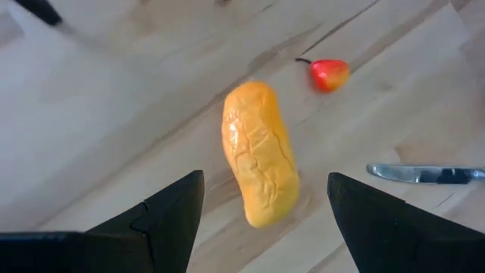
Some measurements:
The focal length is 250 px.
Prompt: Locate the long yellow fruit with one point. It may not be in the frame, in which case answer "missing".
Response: (259, 155)

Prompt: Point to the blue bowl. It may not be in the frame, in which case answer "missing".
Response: missing

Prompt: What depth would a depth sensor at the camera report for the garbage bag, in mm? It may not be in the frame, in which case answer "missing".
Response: missing

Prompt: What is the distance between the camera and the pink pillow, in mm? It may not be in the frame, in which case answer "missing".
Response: missing

